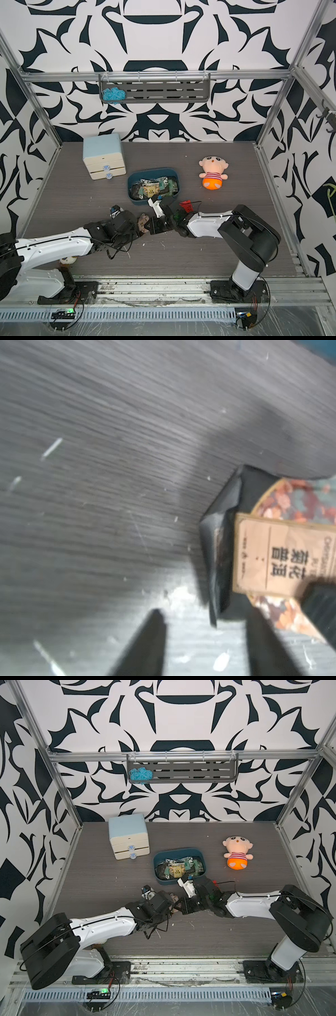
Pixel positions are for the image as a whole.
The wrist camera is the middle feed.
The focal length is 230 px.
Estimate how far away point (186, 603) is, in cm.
12.2
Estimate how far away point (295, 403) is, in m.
0.138
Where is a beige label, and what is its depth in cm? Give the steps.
Pixel: (304, 550)
Edges: (289, 598), (300, 524)
Apparent size = sqrt((300 - 289)^2 + (598 - 524)^2) = 75 px
Real size: about 3.2 cm
Depth = focal length * real size / apparent size = 230 * 3.2 / 75 = 9.8 cm
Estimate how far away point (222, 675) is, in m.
0.137
